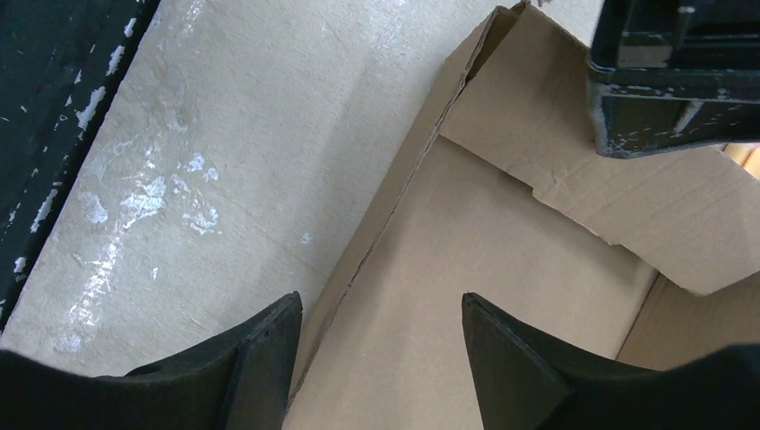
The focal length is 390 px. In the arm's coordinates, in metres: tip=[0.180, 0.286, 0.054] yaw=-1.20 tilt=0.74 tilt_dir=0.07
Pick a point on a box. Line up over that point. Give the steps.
Box: at (462, 232)
Spot straight below the gripper: (359, 263)
Gap right in the image ≈ 0.054 m
Gap up in the image ≈ 0.013 m
Image right, in the arm's axes = (cos(yaw), sin(yaw)) = (cos(-1.20), sin(-1.20)) = (0.362, -0.932)
Image up, in the arm's axes = (-sin(yaw), cos(yaw)) = (0.932, 0.362)
Move = gap right · image right + gap up · image up = 0.054 · (0.362, -0.932) + 0.013 · (0.932, 0.362) = (0.032, -0.046) m
Goal = tip + move = (0.180, 0.286) + (0.032, -0.046) = (0.212, 0.240) m
Distance to move = √(0.032² + (-0.046)²) = 0.056 m
Already lined up (within 0.02 m)? 0.056 ≥ 0.02, so no
